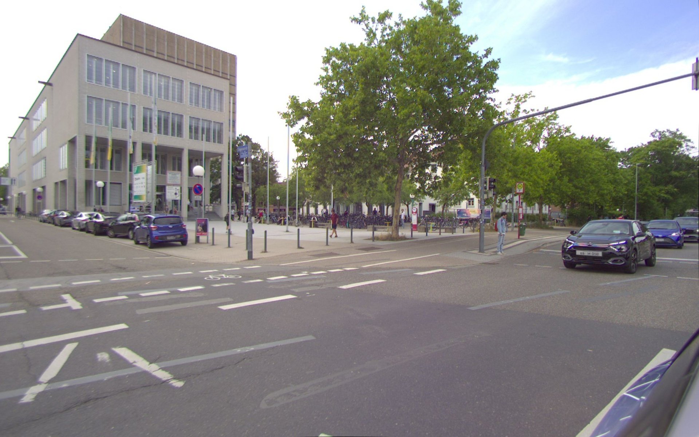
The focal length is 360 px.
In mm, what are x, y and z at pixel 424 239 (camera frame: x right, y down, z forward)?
(4198, 1268, 19131)

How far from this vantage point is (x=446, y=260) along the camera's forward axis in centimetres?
1298

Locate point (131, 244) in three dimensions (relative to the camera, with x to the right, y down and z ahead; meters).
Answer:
(-10.63, 1.44, 18.06)

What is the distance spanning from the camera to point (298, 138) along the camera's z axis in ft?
57.6

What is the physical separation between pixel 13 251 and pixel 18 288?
9000 mm

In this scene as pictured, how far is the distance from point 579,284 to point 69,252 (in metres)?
17.0

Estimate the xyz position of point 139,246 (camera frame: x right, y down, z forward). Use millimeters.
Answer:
(-9722, 1462, 17110)

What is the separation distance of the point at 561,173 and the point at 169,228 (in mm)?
35954

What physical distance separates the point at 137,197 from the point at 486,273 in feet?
98.0

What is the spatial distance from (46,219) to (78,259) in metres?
36.5

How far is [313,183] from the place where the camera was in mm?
17477

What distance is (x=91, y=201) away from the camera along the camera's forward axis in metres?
45.2

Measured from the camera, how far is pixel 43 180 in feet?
176

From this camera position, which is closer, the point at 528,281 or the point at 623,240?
the point at 528,281

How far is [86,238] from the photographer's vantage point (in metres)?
21.2

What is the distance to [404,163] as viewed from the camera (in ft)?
65.5

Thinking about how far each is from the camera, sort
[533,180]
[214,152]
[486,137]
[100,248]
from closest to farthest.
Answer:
[100,248] < [486,137] < [533,180] < [214,152]

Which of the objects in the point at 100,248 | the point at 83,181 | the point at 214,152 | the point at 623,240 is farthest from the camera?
the point at 214,152

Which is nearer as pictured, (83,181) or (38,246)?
(38,246)

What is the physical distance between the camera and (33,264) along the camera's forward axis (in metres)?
10.6

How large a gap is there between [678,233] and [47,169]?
68.6 meters

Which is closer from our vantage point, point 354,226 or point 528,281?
point 528,281

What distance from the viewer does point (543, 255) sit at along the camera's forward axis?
589 inches
